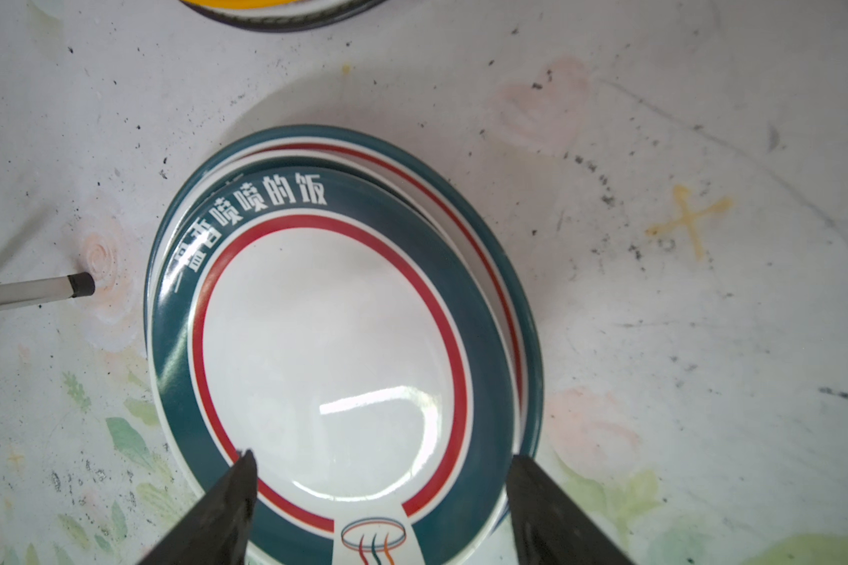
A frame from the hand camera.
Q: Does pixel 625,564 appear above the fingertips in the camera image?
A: No.
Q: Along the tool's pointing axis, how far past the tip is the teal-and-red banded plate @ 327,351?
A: Something like 3 inches.
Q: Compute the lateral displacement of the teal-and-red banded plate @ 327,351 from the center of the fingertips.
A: For the teal-and-red banded plate @ 327,351: 1 inch to the left.
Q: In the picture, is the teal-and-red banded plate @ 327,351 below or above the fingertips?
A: In the picture, the teal-and-red banded plate @ 327,351 is above the fingertips.
